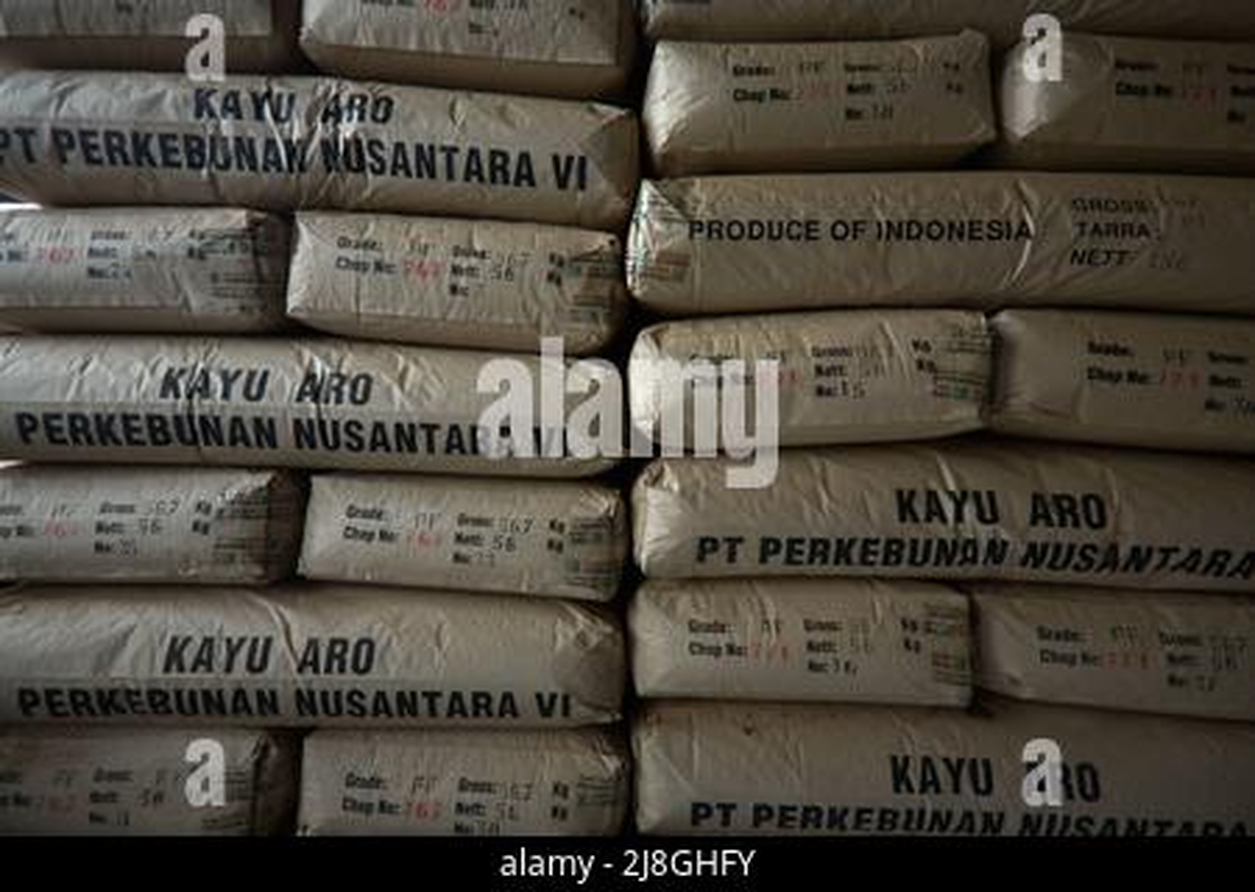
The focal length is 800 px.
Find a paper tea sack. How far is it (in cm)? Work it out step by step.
Location: (821, 374)
Opposite edges: (628, 374), (988, 372)
Size in pixels = √((988 − 628)² + (374 − 372)²) = 360 px
True size ≈ 57.0 cm
Depth = focal length × true size ÷ size in pixels = 800 × 57.0 ÷ 360 = 126.7 cm
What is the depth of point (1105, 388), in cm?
126.5
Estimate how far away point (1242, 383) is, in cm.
126.9
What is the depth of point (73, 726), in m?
1.381
